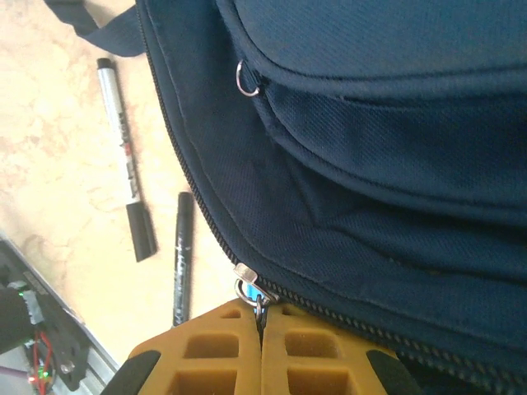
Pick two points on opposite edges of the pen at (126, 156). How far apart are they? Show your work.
Physical size ≈ 14.0 cm
Endpoints: (106, 59), (147, 257)
Size in pixels = sqrt((147 - 106)^2 + (257 - 59)^2) = 202 px
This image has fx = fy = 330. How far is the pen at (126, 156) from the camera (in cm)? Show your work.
Depth = focal length * physical size / size in pixels = 330 * 14.0 / 202 = 22.9 cm
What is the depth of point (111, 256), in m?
0.26
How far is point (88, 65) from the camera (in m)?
0.24
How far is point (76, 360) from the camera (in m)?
0.31
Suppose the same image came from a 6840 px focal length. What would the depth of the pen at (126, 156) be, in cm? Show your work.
Depth = focal length * physical size / size in pixels = 6840 * 14.0 / 202 = 474.1 cm
